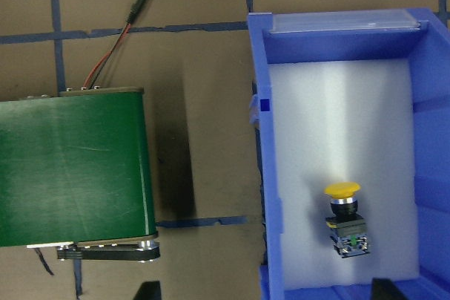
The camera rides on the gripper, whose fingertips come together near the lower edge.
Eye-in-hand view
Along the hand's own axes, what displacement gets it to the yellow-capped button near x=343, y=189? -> Right: 102 mm, then up: 5 mm, then forward: 218 mm
